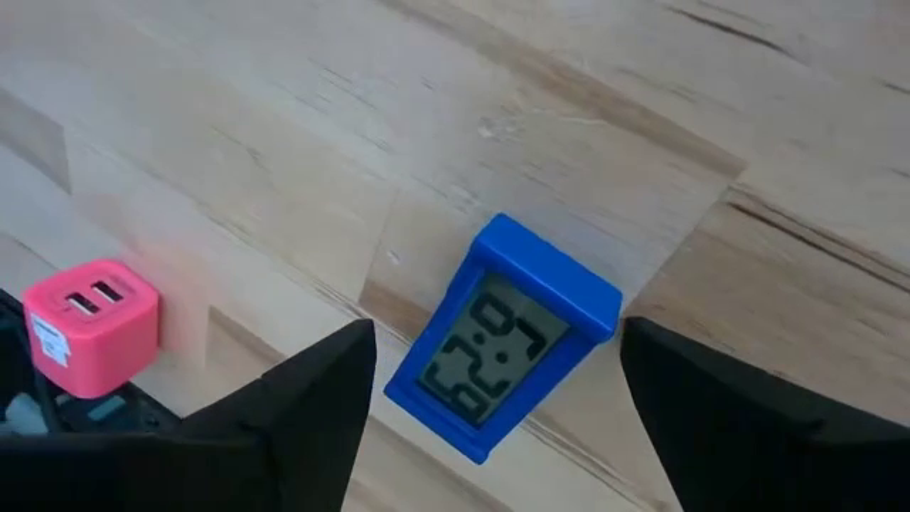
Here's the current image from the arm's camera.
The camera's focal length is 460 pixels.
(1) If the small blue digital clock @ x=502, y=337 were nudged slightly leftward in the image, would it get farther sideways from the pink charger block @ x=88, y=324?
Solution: no
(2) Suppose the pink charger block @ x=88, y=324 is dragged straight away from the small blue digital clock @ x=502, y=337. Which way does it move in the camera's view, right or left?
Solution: left
